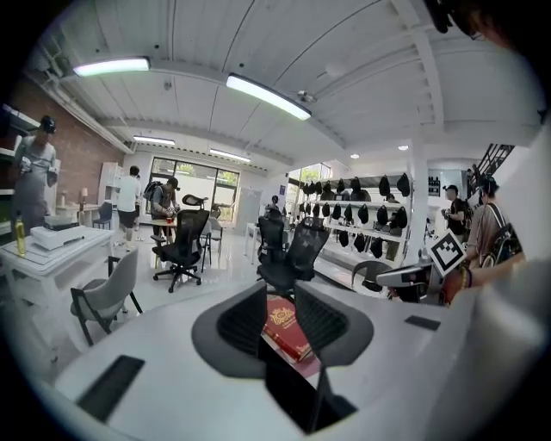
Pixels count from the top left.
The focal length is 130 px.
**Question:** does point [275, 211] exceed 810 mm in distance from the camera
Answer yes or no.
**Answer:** yes

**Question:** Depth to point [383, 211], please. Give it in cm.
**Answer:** Depth: 139.3 cm.

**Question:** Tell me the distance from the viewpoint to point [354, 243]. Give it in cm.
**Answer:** That's 168.3 cm.

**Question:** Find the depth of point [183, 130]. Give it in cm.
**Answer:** The depth is 234.9 cm.

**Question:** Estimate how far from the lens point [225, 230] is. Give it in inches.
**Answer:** Around 180.4 in.

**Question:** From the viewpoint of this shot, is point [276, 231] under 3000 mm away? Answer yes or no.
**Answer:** yes

